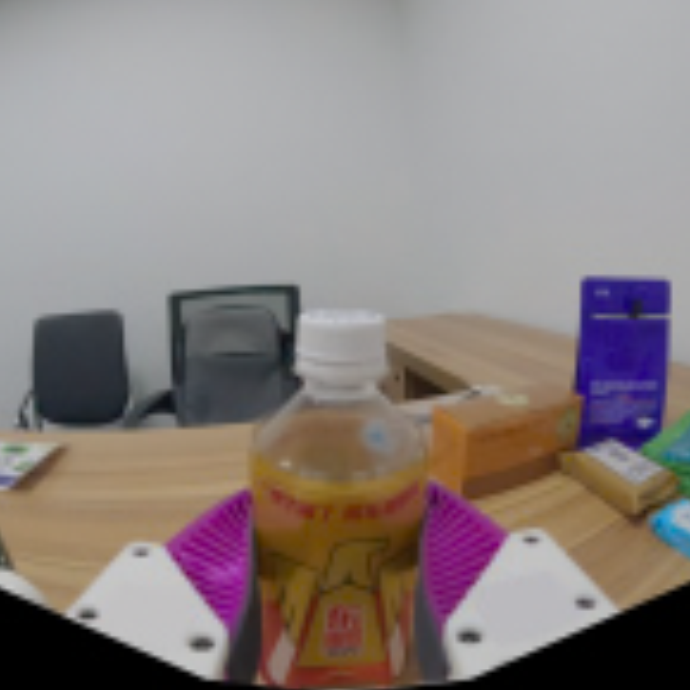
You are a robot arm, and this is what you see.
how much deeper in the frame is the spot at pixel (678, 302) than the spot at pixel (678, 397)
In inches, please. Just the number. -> 7.1
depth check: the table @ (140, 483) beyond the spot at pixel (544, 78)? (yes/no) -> No.
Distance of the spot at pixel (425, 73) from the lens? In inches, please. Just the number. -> 57.6
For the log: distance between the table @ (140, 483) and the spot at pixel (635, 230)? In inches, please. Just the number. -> 42.4
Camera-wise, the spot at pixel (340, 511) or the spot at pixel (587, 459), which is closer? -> spot at pixel (340, 511)
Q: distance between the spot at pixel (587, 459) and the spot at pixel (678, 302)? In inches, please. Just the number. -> 26.2
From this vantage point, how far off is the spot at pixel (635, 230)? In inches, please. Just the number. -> 30.9
